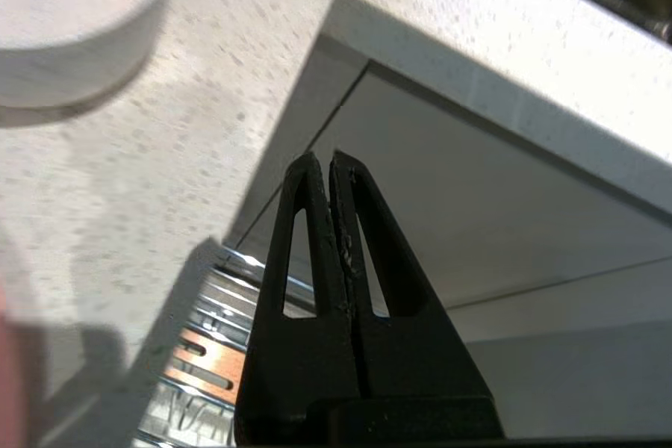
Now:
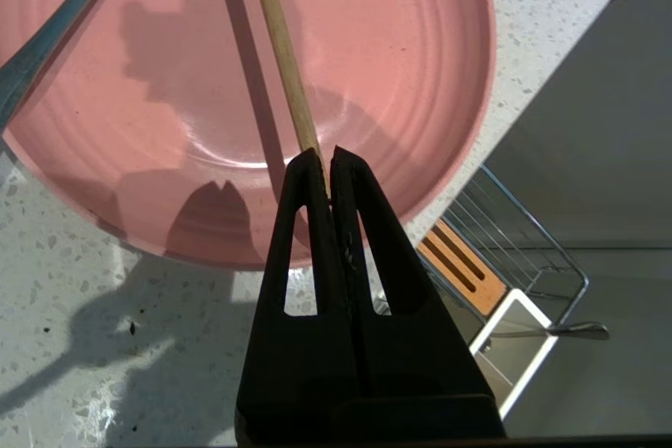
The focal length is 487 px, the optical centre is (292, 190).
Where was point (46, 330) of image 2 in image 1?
out of view
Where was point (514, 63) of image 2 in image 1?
[158, 278]
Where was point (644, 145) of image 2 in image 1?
[438, 210]
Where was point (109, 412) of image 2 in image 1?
out of view
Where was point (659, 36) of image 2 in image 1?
[383, 124]
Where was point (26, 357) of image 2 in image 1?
out of view
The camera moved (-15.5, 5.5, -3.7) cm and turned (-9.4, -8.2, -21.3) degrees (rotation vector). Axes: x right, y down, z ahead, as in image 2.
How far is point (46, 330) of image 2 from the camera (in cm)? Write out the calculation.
In image 1: out of view, so can't triangulate
Depth by eye ≈ 19.2 cm
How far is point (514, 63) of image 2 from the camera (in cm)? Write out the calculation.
In image 1: (158, 278)
Lens distortion: small
Corrected for the turn = (158, 278) rotated by (9.4, 8.2, 21.3) degrees = (223, 158)
Shift in x = 223 - 514 = -291 px
Pixels from centre = 223 - 292 = -69 px
Depth = (focal length · move right - pixels from centre · move ahead) / shift = (487 · (-15.5) - (-69) · (-3.7)) / (-291) = (-7548.5 - 255.3) / (-291) = -7803.8 / (-291) = 26.8 cm
